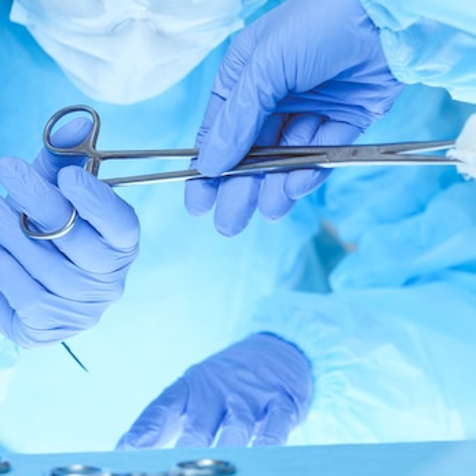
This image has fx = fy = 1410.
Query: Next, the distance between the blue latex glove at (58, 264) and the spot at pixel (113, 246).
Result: Around 0.034 m
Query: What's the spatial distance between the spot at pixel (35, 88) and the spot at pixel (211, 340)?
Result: Around 0.213 m
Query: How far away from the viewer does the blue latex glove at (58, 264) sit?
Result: Around 0.754 m
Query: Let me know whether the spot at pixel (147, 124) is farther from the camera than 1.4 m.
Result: No
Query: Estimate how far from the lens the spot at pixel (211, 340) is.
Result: Around 0.964 m
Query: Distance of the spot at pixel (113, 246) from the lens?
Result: Around 0.739 m
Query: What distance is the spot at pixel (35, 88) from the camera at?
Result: Around 0.892 m
